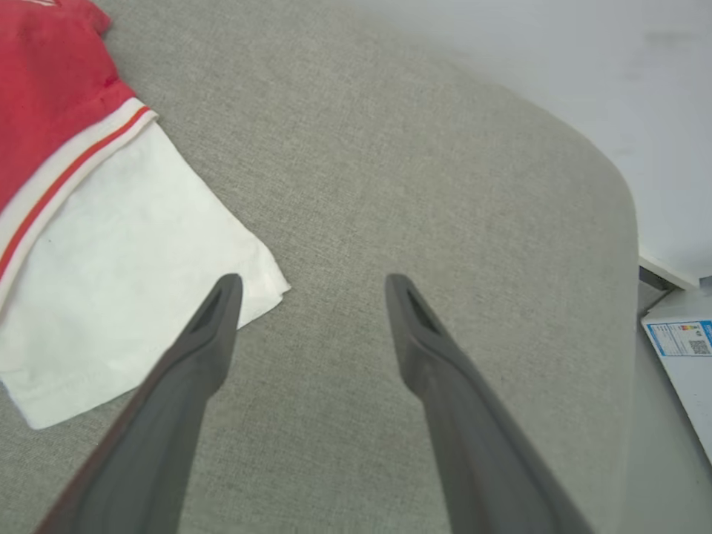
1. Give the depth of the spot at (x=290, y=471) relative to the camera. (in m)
The spot at (x=290, y=471) sits about 0.185m away.
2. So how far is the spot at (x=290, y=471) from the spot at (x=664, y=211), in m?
Close to 0.770m.
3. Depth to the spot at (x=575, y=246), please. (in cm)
Roughly 30.7cm.
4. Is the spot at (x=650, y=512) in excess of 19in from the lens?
yes
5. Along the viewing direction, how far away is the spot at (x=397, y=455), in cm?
Close to 20.6cm.
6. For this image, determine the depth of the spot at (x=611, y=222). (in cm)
It's about 33.8cm away.
